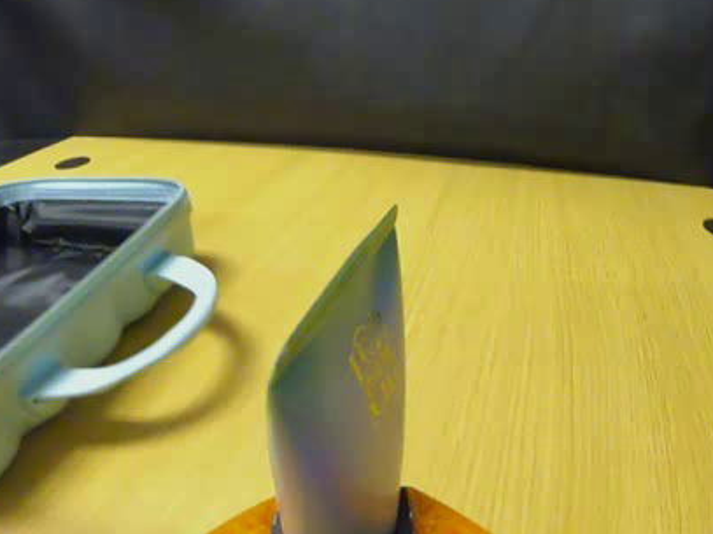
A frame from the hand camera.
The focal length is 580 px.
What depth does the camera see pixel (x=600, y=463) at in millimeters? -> 277 millimeters
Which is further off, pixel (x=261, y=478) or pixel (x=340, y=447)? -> Pixel (x=261, y=478)
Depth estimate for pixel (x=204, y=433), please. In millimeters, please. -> 309 millimeters
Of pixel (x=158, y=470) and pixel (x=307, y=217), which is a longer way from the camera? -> Pixel (x=307, y=217)
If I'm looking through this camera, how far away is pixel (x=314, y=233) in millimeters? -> 540 millimeters
